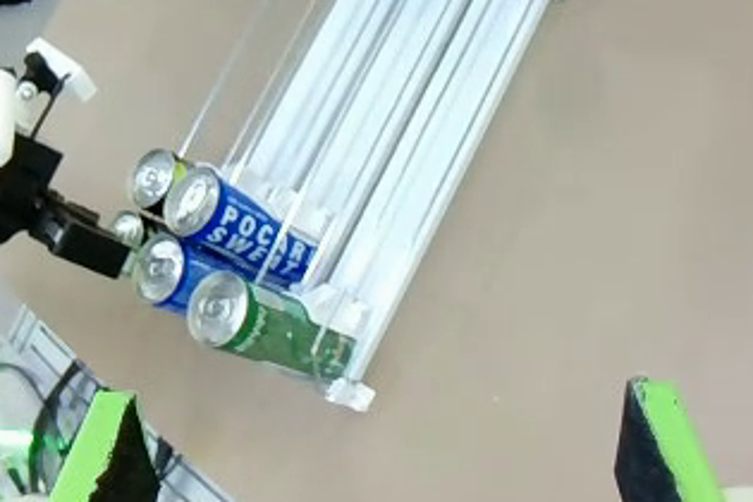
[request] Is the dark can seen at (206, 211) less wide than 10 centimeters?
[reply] Yep.
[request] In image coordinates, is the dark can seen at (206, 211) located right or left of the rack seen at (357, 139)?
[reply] Left.
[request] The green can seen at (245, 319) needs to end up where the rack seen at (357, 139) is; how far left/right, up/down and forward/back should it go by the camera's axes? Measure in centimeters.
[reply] Right: 6.3 centimeters; up: 11.4 centimeters; forward: 18.7 centimeters.
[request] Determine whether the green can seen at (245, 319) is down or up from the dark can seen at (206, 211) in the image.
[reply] Down.
